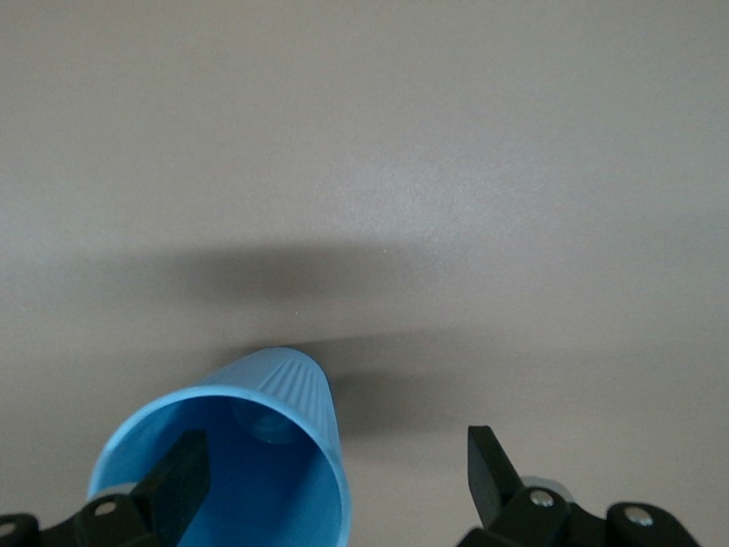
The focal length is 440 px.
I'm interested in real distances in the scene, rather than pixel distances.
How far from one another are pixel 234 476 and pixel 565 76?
25.2 centimetres

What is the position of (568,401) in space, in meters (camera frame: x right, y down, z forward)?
(0.109, 0.069, 0.238)

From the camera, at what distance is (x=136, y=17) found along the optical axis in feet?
0.71

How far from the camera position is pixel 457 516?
9.59 inches

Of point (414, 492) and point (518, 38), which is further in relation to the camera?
point (414, 492)

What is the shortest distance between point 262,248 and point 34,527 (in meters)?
0.15

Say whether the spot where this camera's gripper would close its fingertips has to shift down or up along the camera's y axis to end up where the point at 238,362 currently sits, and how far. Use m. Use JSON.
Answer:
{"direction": "up", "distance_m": 0.020}

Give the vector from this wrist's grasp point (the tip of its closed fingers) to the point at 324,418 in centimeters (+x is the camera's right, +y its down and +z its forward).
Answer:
(-0.5, -0.8, -0.5)

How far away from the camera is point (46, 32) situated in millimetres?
216

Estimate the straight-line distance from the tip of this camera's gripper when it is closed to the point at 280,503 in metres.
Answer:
0.06

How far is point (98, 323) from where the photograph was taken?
23.1 cm

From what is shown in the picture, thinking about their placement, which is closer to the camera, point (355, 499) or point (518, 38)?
point (518, 38)

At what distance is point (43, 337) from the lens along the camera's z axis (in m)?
0.23

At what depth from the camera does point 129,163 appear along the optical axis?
0.22 metres

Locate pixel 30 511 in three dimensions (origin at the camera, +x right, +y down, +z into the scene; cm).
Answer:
(-18.7, 13.1, 24.3)

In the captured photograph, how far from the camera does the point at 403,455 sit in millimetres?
239

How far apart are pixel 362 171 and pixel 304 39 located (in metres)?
0.07

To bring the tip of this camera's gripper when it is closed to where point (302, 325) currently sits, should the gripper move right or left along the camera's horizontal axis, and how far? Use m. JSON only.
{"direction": "left", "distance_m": 0.023}

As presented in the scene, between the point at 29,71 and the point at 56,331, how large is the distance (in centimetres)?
13.2

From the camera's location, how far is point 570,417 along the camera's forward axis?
0.782 feet

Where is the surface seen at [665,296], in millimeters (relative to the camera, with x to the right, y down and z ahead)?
(158, 11, 232)

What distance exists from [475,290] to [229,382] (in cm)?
13.7

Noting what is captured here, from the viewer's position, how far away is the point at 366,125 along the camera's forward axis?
8.75 inches

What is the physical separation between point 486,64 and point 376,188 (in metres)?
0.08
